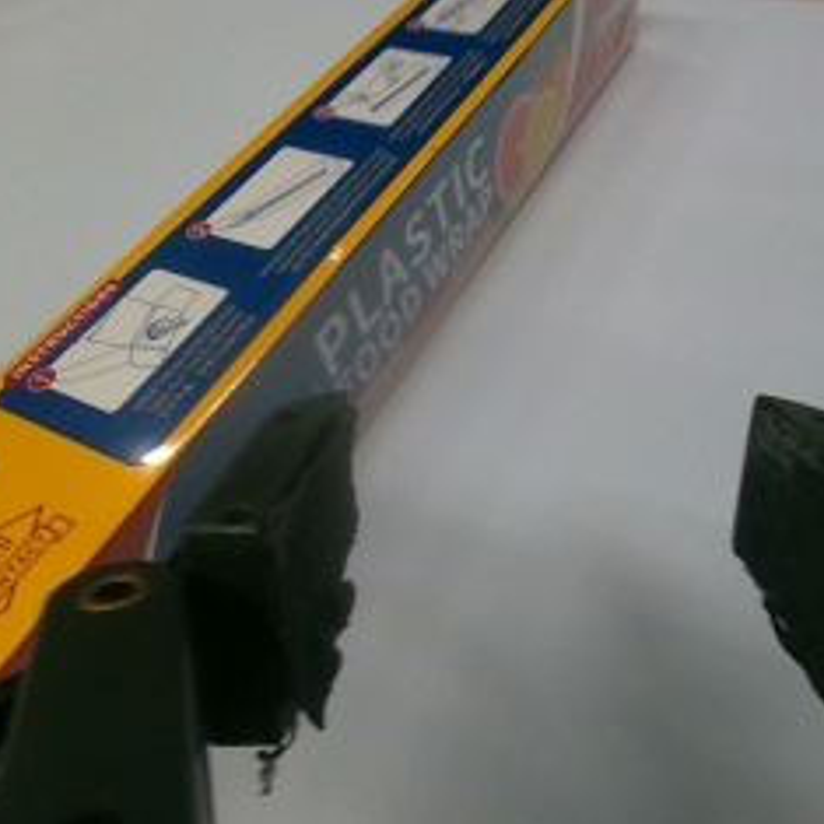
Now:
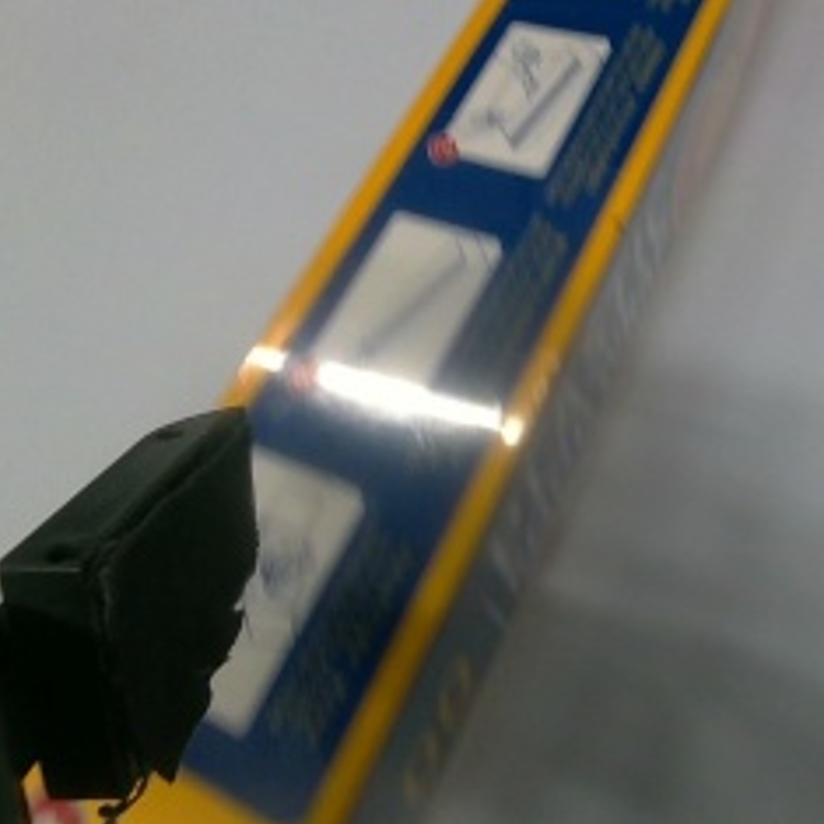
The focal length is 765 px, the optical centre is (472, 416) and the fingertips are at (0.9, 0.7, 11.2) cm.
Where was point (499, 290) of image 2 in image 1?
[345, 185]
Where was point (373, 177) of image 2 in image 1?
[271, 126]
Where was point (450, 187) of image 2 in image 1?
[324, 132]
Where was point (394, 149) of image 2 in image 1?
[290, 111]
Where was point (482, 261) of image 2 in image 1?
[339, 169]
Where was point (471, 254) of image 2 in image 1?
[332, 166]
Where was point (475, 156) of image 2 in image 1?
[344, 115]
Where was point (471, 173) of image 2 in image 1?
[340, 125]
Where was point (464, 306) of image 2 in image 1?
[321, 194]
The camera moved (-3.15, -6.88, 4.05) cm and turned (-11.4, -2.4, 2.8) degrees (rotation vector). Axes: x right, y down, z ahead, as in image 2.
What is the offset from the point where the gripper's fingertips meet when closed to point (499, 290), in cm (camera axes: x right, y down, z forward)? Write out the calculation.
Same point in image 1: (345, 185)
Lens distortion: small
Without the rotation = (345, 185) rotated by (11.4, 2.4, -2.8) degrees = (353, 15)
Shift in y = 15 - 290 = -275 px
Pixels from centre = 15 - 416 = -401 px
Depth = (focal length · move down - pixels from centre · move ahead) / shift = (765 · (-6.88) - (-401) · 4.05) / (-275) = (-5263.2 - (-1624.05)) / (-275) = -3639.15 / (-275) = 13.2 cm
Right of the camera = (x - centre x) · depth / focal length = (499 - 472) · 13.2 / 765 = 0.5 cm
Down from the camera = (y - centre y) · depth / focal length = (290 - 416) · 13.2 / 765 = -2.2 cm
Offset = (right, down, depth) - fingertips = (0.5, -2.2, 13.2) - (0.9, 0.7, 11.2) = (-0.4, -2.9, 2.0) cm
Between the fingers? no
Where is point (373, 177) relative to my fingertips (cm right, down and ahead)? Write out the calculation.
Same point in image 1: (271, 126)
Lens distortion: small
Without the rotation = (271, 126) rotated by (11.4, 2.4, -2.8) degrees = (267, -49)
Shift in y = -49 - 177 = -226 px
Pixels from centre = -49 - 416 = -465 px
Depth = (focal length · move down - pixels from centre · move ahead) / shift = (765 · (-6.88) - (-465) · 4.05) / (-226) = (-5263.2 - (-1883.25)) / (-226) = -3379.95 / (-226) = 15.0 cm
Right of the camera = (x - centre x) · depth / focal length = (373 - 472) · 15.0 / 765 = -1.9 cm
Down from the camera = (y - centre y) · depth / focal length = (177 - 416) · 15.0 / 765 = -4.7 cm
Offset = (right, down, depth) - fingertips = (-1.9, -4.7, 15.0) - (0.9, 0.7, 11.2) = (-2.8, -5.4, 3.8) cm
Between the fingers? no
